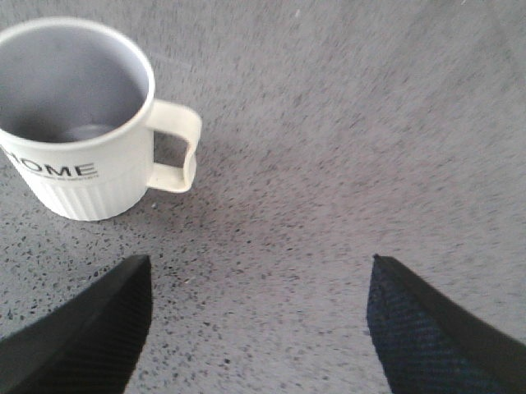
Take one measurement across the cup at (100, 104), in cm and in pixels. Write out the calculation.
Real size ≈ 11.7 cm
Endpoints: (100, 25), (100, 219)
Apparent size = 219 - 25 = 194 px
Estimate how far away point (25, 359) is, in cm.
6.4
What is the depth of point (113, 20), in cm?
34.5
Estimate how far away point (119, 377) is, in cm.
9.4
